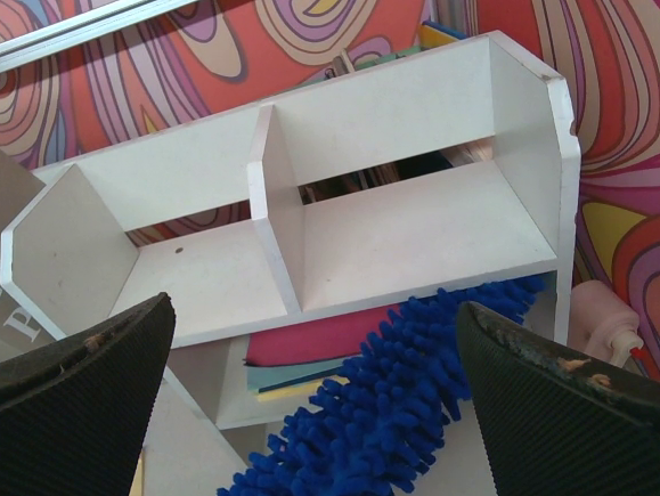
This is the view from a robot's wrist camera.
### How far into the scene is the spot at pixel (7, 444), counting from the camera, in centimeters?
6.9cm.

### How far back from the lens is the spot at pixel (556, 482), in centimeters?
8.8cm.

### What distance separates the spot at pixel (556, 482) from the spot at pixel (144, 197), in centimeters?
41.7cm.

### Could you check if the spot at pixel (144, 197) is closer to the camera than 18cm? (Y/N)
N.

